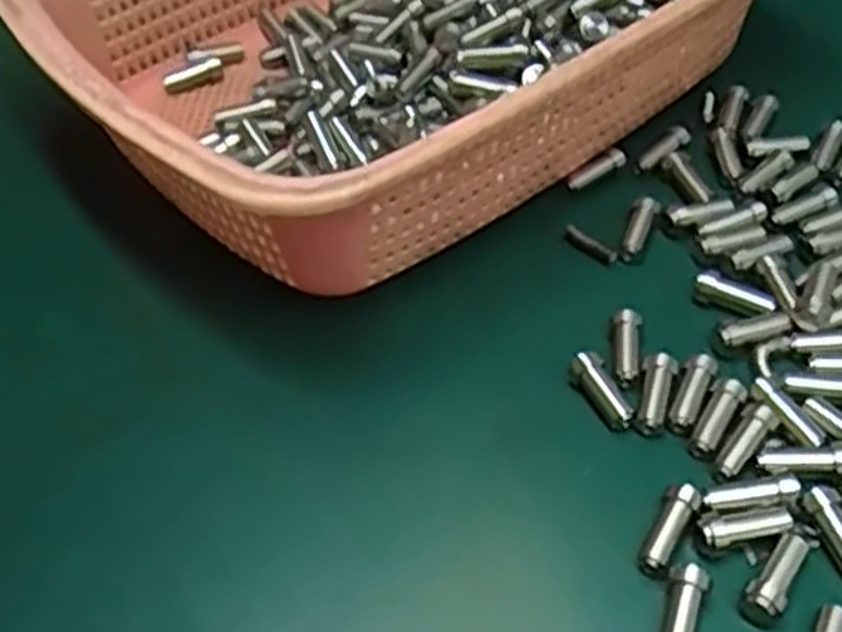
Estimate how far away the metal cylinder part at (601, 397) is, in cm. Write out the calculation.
Edge pixels: (575, 354), (625, 431)
Real size ≈ 2.9 cm
Size in the image = √((625 - 575)² + (431 - 354)²) = 92 px
Focal length ≈ 970 px
Distance from the camera = focal length × real size / size in the image = 970 × 2.9 / 92 = 30.6 cm
